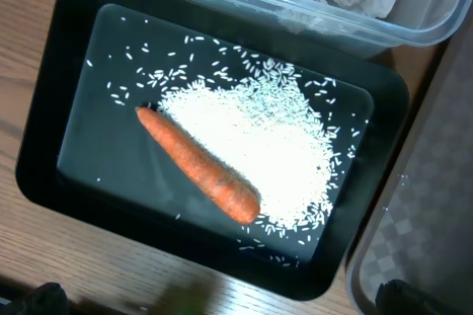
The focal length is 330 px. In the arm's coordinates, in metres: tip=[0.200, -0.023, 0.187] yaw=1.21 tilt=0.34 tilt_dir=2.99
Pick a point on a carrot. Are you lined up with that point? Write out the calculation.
Carrot: pixel (230, 193)
Spot straight below the gripper: (234, 198)
Gap right in the image ≈ -0.003 m
Gap up in the image ≈ 0.003 m
Image right, in the arm's axes = (cos(yaw), sin(yaw)) = (cos(1.21), sin(1.21)) = (0.353, 0.936)
Image up, in the arm's axes = (-sin(yaw), cos(yaw)) = (-0.936, 0.353)
Move = gap right * image right + gap up * image up = -0.003 * (0.353, 0.936) + 0.003 * (-0.936, 0.353) = (-0.004, -0.002) m
Goal = tip + move = (0.200, -0.023) + (-0.004, -0.002) = (0.196, -0.025) m
Length of the move = sqrt((-0.004)^2 + (-0.002)^2) = 0.004 m
Lined up (within 0.02 m)? 0.004 < 0.02, so yes
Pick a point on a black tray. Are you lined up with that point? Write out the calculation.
Black tray: pixel (86, 201)
Spot straight below the gripper: (234, 198)
Gap right in the image ≈ -0.137 m
Gap up in the image ≈ -0.010 m
Image right, in the arm's axes = (cos(yaw), sin(yaw)) = (cos(1.21), sin(1.21)) = (0.353, 0.936)
Image up, in the arm's axes = (-sin(yaw), cos(yaw)) = (-0.936, 0.353)
Move = gap right * image right + gap up * image up = -0.137 * (0.353, 0.936) + (-0.010) * (-0.936, 0.353) = (-0.039, -0.132) m
Goal = tip + move = (0.200, -0.023) + (-0.039, -0.132) = (0.161, -0.155) m
Length of the move = sqrt((-0.039)^2 + (-0.132)^2) = 0.138 m
Lined up (within 0.02 m)? 0.138 >= 0.02, so no
